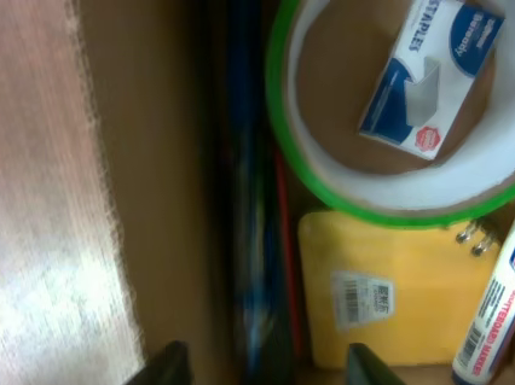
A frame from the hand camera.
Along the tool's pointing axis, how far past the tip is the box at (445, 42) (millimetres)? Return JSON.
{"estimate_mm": 75}
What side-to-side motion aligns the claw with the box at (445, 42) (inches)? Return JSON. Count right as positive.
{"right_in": 2.4}
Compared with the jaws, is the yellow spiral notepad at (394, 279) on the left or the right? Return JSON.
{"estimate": "right"}
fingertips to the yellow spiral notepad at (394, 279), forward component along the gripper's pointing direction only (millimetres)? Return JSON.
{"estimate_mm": 68}
